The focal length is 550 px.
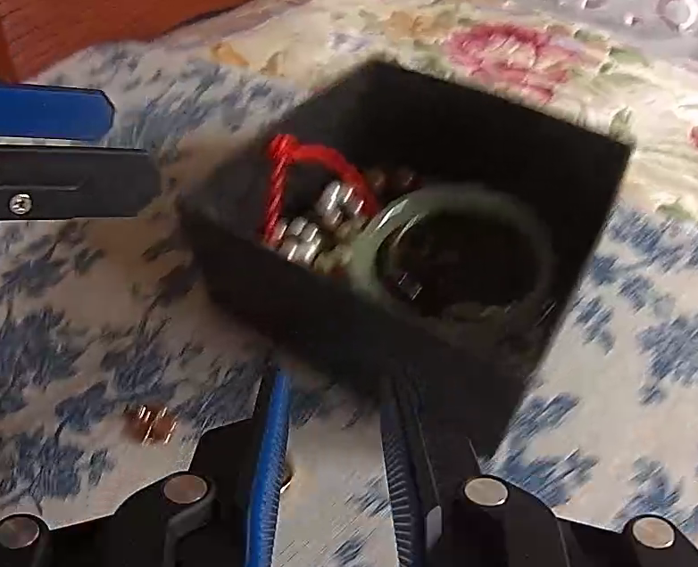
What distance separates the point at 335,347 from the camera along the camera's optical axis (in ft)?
0.578

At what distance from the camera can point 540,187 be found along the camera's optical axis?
0.228m

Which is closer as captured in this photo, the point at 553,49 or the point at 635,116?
the point at 635,116

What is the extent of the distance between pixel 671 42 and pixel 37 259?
6.734 feet

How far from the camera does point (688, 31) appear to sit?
151.4 centimetres

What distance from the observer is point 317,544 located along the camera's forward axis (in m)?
0.157

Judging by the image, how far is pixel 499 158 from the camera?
9.19 inches

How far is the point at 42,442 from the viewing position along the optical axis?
0.577 feet

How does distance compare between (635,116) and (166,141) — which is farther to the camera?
(635,116)

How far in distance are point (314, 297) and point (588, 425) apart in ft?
0.355

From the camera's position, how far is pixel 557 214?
22.8cm

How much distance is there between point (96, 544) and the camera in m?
0.068

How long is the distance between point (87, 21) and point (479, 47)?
0.782 m

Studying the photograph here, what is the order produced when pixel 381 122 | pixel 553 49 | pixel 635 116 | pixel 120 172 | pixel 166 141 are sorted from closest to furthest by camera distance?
pixel 120 172, pixel 381 122, pixel 166 141, pixel 635 116, pixel 553 49

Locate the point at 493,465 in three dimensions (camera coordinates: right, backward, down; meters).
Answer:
(0.048, -0.173, 0.061)

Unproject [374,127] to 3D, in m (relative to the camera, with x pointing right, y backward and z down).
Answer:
(0.012, -0.256, -0.075)

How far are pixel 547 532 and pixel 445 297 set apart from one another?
13.0 centimetres

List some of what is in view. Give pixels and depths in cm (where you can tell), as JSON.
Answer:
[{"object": "red cord", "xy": [283, 147]}, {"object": "green bangle", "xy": [390, 228]}, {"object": "black open box", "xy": [407, 329], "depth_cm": 14.6}]
